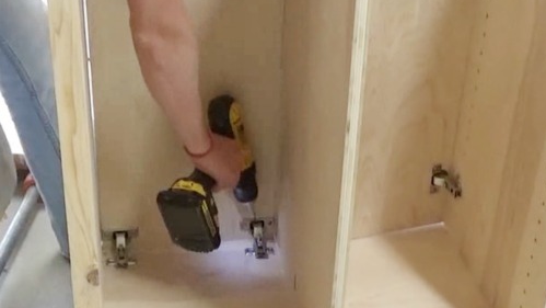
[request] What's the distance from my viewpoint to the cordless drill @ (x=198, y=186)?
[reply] Roughly 196 centimeters from the viewpoint.
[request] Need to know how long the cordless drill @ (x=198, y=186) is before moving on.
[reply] I'd put the cordless drill @ (x=198, y=186) at 21 centimeters.
